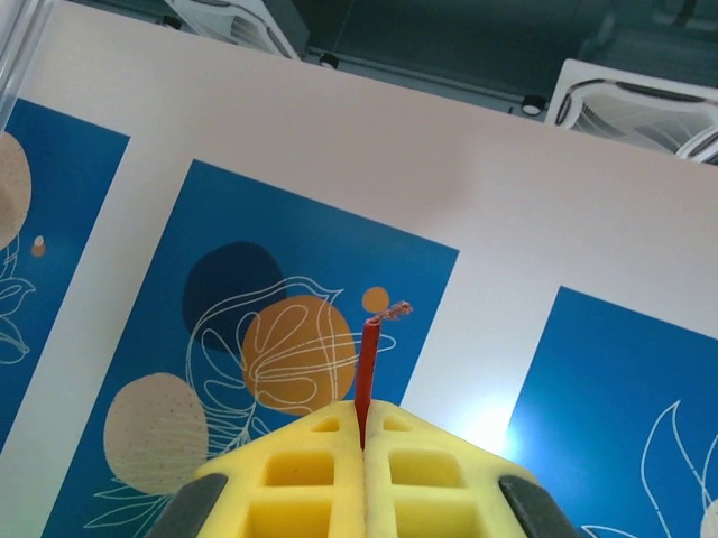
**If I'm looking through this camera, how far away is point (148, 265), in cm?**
It's 65.5 cm away.

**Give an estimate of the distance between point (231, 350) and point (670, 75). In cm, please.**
Around 256.7 cm, point to point.

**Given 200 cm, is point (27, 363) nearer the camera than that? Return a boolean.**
true

